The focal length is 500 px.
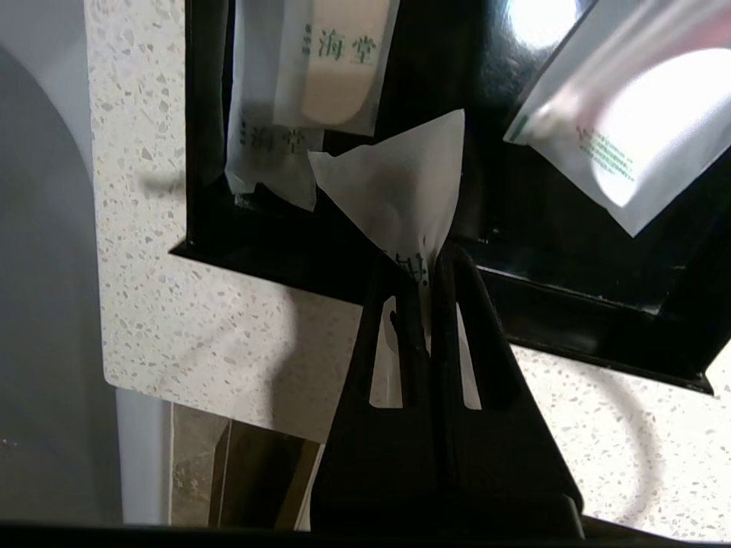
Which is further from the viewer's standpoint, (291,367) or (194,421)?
(194,421)

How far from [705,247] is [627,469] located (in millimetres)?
141

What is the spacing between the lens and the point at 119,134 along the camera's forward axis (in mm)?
223

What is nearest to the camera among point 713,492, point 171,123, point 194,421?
point 171,123

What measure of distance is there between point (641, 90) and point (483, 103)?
0.171 feet

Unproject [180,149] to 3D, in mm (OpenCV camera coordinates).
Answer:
(-82, -55, 222)

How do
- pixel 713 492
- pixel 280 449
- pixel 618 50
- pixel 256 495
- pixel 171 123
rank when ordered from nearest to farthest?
pixel 618 50, pixel 171 123, pixel 713 492, pixel 256 495, pixel 280 449

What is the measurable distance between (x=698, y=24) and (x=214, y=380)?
0.886ft

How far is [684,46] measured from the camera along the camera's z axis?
15.2 centimetres

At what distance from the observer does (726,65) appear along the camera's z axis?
0.152m

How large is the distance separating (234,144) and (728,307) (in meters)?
0.190

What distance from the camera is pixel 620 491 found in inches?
10.83

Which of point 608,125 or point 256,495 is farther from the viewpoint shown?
point 256,495

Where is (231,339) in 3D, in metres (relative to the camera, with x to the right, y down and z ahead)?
(-0.072, 0.035, 0.268)

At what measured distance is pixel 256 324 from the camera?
0.854ft

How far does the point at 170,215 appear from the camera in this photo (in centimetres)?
23.8

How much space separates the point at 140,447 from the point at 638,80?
71.2 centimetres

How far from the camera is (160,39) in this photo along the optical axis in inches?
7.91

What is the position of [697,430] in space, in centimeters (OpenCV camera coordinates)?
(17.1, 8.1, 24.7)

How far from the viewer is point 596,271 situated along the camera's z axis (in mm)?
207

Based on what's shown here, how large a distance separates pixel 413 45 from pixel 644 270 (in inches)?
5.12

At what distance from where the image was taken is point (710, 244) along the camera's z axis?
0.188 metres

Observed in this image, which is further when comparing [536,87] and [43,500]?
[43,500]
